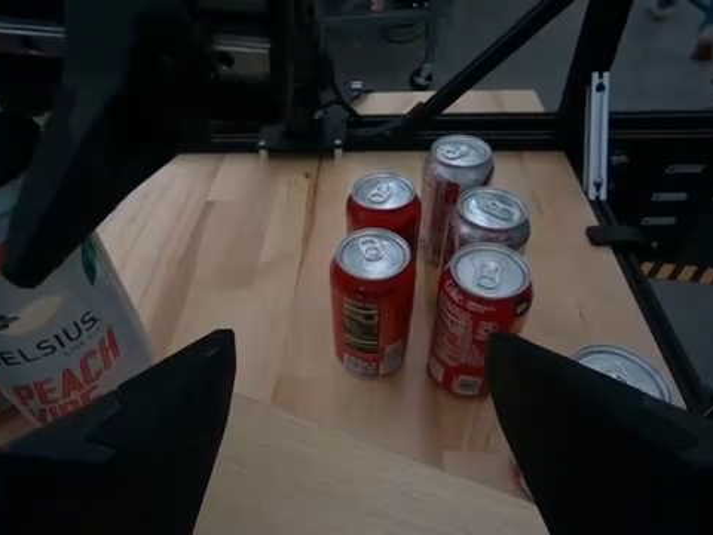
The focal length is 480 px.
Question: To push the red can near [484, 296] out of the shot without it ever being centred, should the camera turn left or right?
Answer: left

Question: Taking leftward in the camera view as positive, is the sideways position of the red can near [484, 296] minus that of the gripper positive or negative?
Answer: negative

